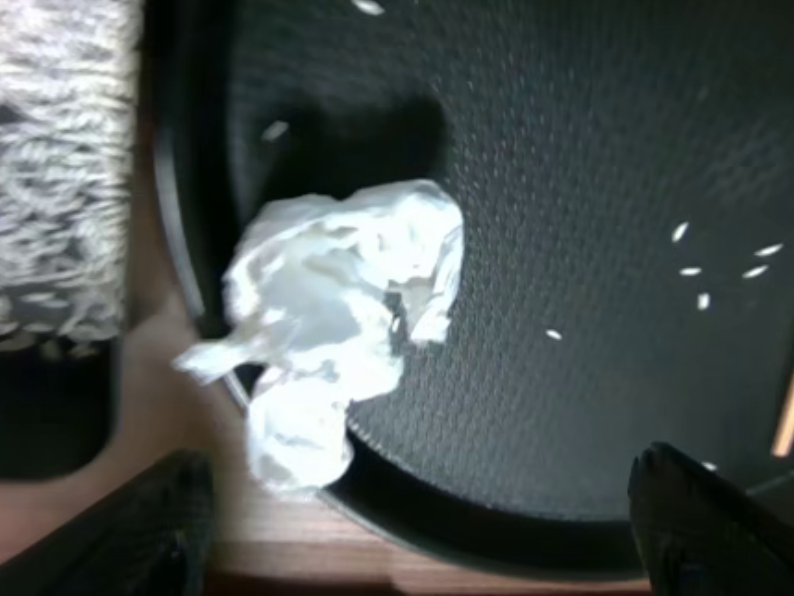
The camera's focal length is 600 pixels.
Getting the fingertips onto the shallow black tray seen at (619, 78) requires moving 2.3 in right, 1.7 in up and 4.3 in forward.
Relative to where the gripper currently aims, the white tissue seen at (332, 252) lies 0.9 in left and 0.4 in up.
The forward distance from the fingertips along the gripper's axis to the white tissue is 2.6 in.
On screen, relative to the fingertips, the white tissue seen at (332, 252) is higher.
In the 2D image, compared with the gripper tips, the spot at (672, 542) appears lower.
